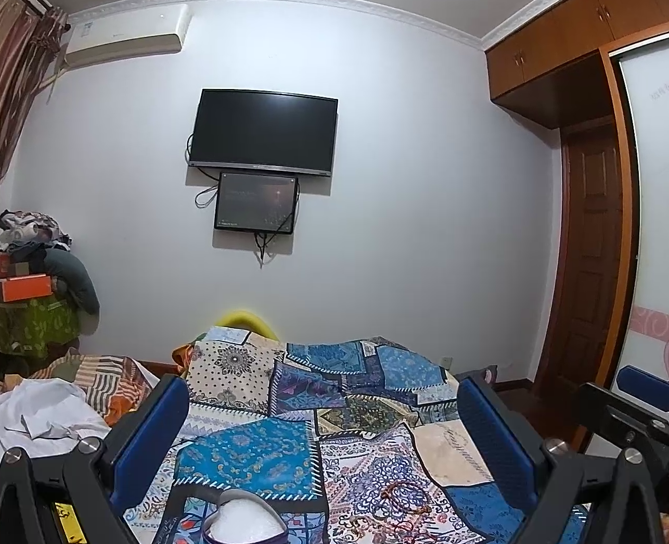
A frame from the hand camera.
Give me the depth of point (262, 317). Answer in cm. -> 166.7 centimetres or so.
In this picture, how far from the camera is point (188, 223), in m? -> That's 1.536 metres.
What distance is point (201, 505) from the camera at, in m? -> 0.307 metres.
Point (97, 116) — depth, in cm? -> Approximately 134.2 centimetres.
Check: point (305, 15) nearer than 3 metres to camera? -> yes
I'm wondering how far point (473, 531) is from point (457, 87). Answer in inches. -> About 88.3 inches apart.
